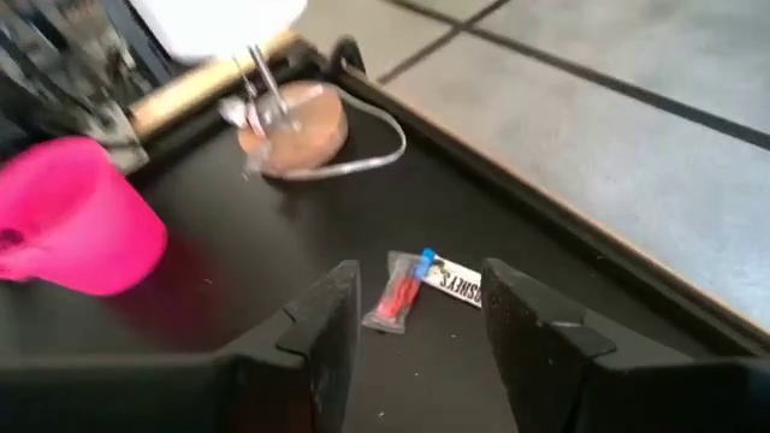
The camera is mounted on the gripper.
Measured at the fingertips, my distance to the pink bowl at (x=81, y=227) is 375 mm.
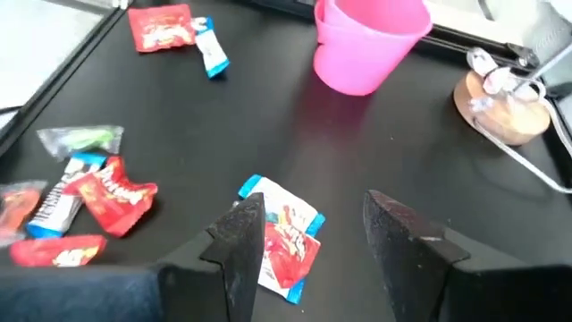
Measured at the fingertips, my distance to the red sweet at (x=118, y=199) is 231 mm.
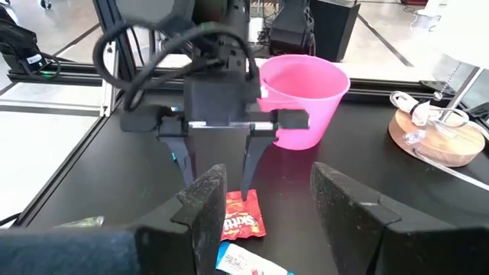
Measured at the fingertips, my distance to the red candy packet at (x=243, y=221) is 228 mm.
